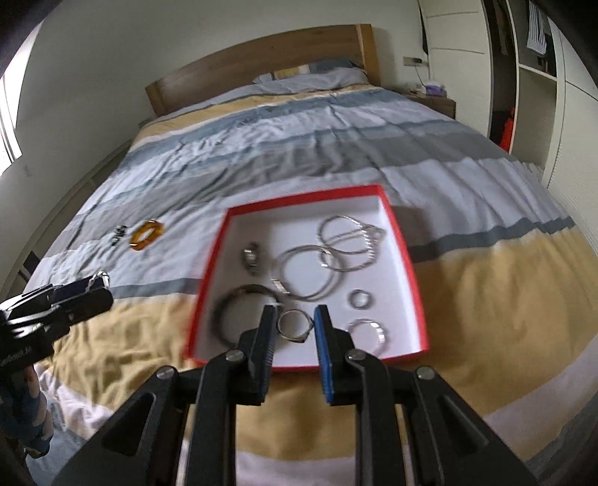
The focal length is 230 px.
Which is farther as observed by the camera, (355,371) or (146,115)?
(146,115)

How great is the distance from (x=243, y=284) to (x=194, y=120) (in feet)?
4.446

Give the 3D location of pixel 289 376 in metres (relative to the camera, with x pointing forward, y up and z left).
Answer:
(0.170, -0.104, 0.005)

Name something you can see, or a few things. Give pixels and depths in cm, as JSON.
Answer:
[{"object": "wide bed", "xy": [299, 123], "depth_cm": 63.9}, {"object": "plain wooden headboard", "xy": [262, 62], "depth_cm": 123.4}]

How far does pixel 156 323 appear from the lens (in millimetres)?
234

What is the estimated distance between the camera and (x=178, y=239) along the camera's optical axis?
348 mm

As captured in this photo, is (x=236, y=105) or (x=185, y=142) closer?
(x=185, y=142)

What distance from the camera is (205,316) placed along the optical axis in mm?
217

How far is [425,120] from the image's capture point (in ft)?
1.645

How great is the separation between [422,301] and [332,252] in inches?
4.49

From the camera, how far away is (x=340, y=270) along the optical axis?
0.240m

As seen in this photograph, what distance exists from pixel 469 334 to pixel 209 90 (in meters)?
1.976

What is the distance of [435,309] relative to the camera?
7.08 inches

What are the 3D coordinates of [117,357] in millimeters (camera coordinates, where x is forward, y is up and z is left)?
(199, -133, 224)

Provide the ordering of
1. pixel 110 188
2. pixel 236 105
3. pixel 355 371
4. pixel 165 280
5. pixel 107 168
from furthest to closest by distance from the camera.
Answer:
1. pixel 107 168
2. pixel 236 105
3. pixel 110 188
4. pixel 165 280
5. pixel 355 371

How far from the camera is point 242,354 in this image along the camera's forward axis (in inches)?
3.09

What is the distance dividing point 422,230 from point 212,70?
1860mm

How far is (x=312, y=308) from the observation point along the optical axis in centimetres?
22.0
